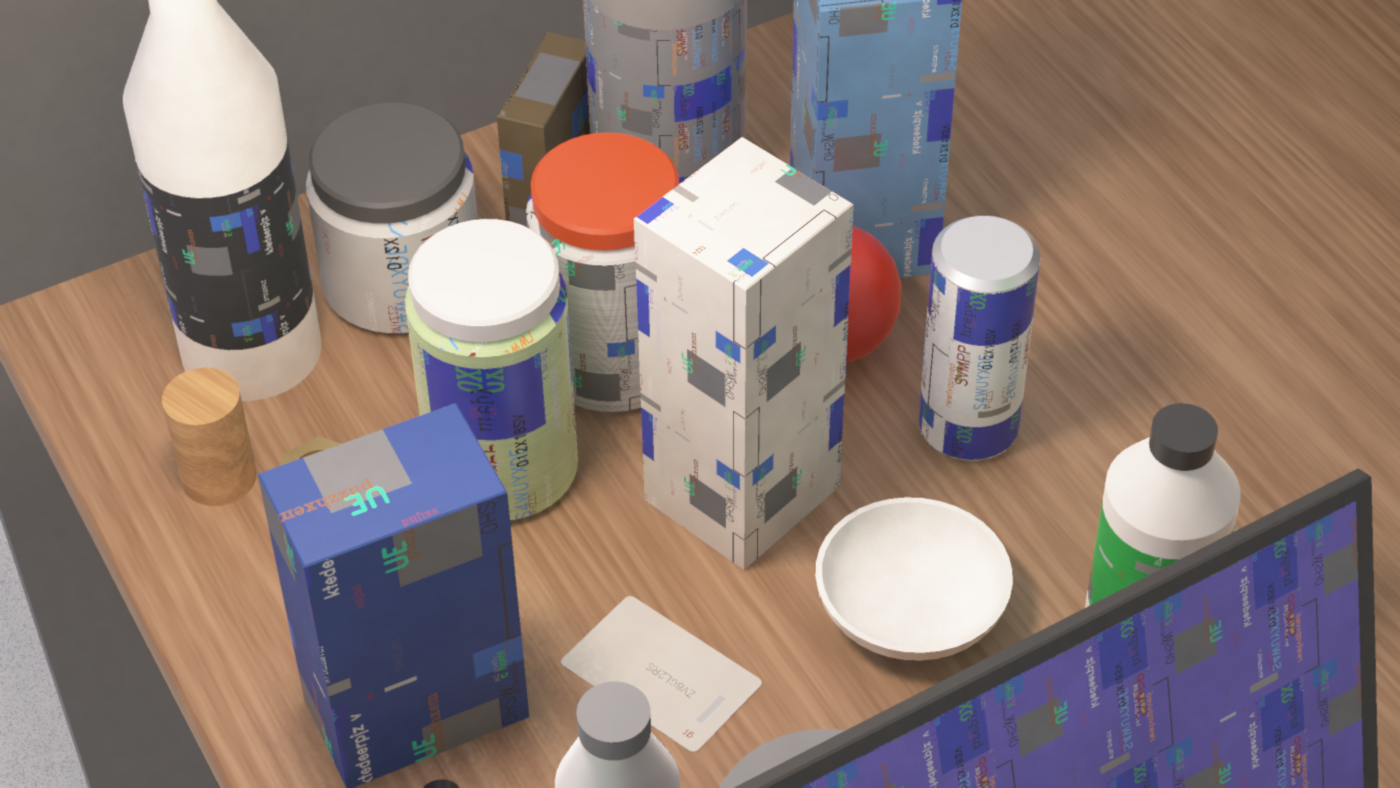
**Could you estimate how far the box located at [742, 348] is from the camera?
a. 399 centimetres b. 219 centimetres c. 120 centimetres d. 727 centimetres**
c.

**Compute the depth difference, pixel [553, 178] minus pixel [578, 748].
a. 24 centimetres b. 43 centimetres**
a.

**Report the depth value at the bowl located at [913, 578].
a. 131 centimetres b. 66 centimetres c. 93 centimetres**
a.

